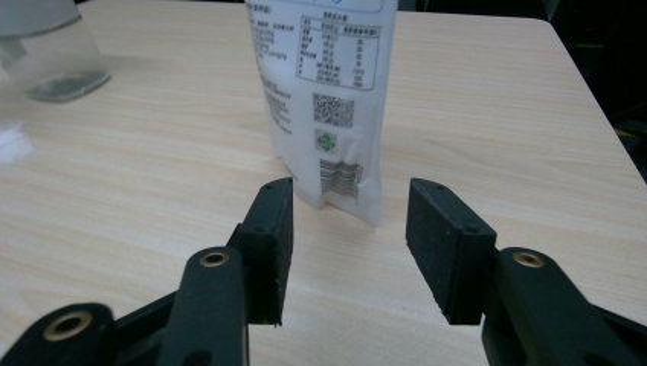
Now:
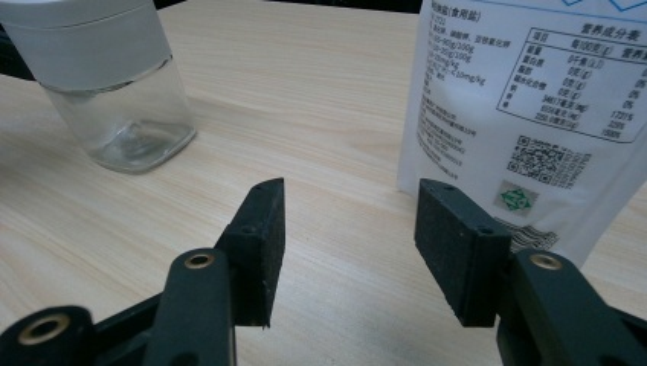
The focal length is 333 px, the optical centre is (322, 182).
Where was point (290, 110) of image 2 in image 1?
[188, 102]
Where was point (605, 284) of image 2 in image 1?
hidden
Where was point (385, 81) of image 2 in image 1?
hidden
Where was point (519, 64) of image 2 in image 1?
[301, 42]
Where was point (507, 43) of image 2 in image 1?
[291, 28]
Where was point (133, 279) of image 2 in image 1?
[37, 257]
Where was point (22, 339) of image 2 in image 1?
on the gripper
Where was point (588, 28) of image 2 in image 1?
[325, 14]
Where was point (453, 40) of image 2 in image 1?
[260, 28]
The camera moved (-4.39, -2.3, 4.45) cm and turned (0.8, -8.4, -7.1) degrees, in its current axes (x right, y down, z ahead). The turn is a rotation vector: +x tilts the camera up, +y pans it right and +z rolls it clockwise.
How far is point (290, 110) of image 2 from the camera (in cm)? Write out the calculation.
Match in image 1: (188, 102)
Lens distortion: small
Without the rotation = (188, 102) rotated by (-0.8, 8.4, 7.1) degrees = (252, 98)
Disparity in x = 252 - 290 = -38 px
Pixels from centre = 252 - 322 = -70 px
Depth = (focal length · move right - pixels from centre · move ahead) / disparity = (333 · (-4.39) - (-70) · 4.45) / (-38) = (-1461.87 - (-311.5)) / (-38) = -1150.37 / (-38) = 30.3 cm
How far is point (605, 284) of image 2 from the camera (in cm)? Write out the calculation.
Match in image 1: hidden, so can't triangulate
Depth by eye ≈ 16.0 cm
